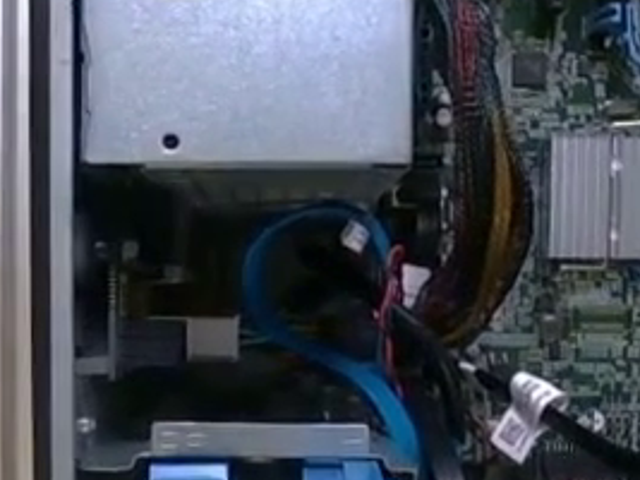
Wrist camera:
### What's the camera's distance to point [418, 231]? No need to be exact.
It's about 12 inches away.

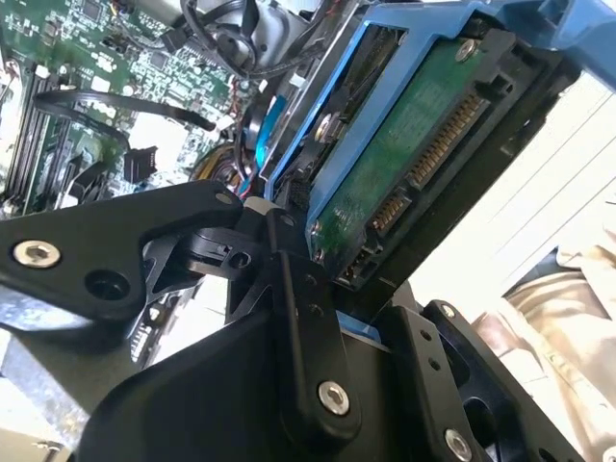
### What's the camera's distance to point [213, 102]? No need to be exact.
It's about 13 inches away.

